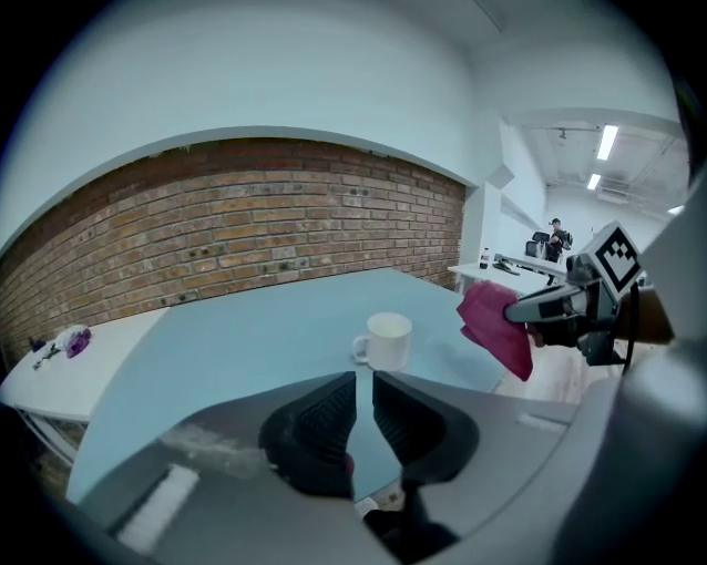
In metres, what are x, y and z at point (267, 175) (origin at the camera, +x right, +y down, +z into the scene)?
(-0.367, -0.459, 0.605)

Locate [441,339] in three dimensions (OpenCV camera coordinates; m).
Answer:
(0.218, 0.141, 0.373)

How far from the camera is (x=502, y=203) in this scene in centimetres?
153.4

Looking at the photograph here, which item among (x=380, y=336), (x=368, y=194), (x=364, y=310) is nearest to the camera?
(x=380, y=336)

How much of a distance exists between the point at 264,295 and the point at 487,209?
168.2cm

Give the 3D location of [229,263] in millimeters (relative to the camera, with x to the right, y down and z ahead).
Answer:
(-537, -87, 634)

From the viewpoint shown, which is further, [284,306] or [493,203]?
[493,203]

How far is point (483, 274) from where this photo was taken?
0.917 metres

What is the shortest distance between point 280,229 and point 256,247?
133 millimetres

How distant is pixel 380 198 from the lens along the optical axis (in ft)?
2.881

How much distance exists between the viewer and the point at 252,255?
67.1cm

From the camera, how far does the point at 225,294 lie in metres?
0.653

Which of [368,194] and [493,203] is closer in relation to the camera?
[368,194]

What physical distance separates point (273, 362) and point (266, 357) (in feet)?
0.087

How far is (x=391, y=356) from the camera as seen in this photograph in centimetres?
27.0

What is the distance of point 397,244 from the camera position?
1021 mm

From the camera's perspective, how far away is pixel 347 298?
2.010 ft

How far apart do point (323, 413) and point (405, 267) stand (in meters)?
1.114

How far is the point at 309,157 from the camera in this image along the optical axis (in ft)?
2.150

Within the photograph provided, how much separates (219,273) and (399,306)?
0.752m

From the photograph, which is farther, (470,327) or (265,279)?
(265,279)

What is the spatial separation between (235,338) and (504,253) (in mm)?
2913

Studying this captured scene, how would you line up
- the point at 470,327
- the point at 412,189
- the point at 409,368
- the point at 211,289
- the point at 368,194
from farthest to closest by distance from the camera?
1. the point at 412,189
2. the point at 368,194
3. the point at 211,289
4. the point at 409,368
5. the point at 470,327
